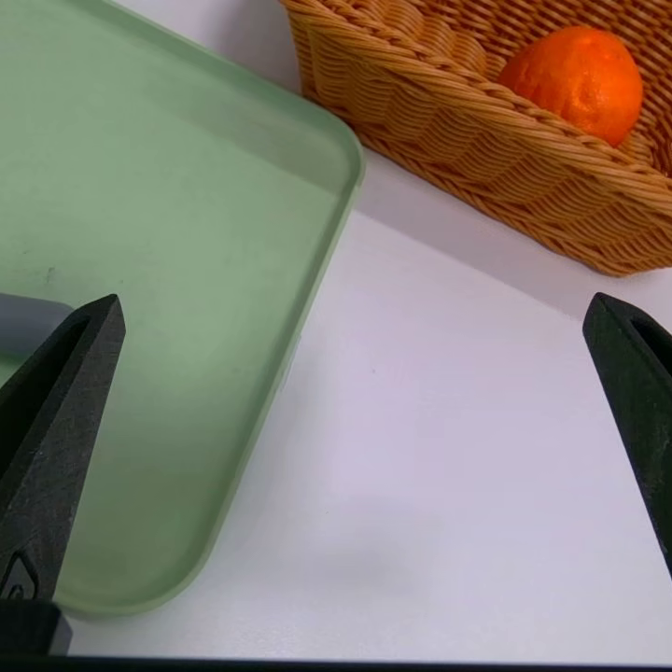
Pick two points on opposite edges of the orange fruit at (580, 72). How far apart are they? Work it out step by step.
Physical size ≈ 6.4 cm
Opposite edges: (531, 44), (641, 107)
Size in pixels = √((641 - 531)² + (107 - 44)²) = 127 px
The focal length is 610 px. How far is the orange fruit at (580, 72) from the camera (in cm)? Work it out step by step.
Depth = focal length · physical size / size in pixels = 610 · 6.4 / 127 = 30.7 cm
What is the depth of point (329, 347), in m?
0.285
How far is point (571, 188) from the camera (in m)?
0.295
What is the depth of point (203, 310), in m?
0.273
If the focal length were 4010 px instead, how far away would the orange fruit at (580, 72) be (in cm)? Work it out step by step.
Depth = focal length · physical size / size in pixels = 4010 · 6.4 / 127 = 202.1 cm
